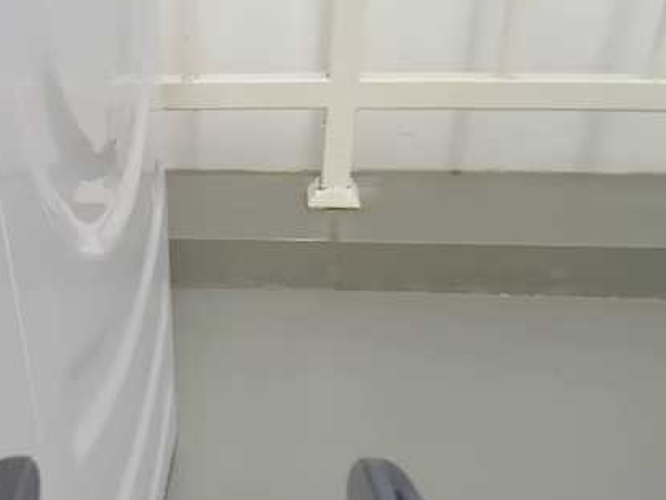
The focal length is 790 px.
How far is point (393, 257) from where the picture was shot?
100.9 cm

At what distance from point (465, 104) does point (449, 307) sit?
0.24 m

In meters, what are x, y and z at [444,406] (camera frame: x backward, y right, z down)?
(-0.804, 0.108, 0.155)

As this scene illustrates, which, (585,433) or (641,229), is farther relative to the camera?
(641,229)

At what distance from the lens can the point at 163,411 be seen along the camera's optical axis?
2.066ft

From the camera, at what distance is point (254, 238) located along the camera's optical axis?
3.244 feet

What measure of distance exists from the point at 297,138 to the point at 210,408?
1.493 feet

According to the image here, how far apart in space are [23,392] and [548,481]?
0.56 meters

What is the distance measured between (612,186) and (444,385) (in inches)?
19.46

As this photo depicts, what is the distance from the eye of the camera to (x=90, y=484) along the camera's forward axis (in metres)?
0.37

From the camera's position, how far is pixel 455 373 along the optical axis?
86.3 centimetres

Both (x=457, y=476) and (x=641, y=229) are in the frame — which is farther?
(x=641, y=229)

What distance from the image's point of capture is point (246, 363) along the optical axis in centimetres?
84.7

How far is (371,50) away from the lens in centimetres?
106.3

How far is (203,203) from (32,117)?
77.9 cm

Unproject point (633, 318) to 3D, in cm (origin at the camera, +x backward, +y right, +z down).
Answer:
(-98.3, 33.7, 8.2)

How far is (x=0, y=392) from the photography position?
247 mm

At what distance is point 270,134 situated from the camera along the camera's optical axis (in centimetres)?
109.8

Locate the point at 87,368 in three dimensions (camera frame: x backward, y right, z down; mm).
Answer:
(-362, -117, 56)

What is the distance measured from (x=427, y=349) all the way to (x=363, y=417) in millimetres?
151
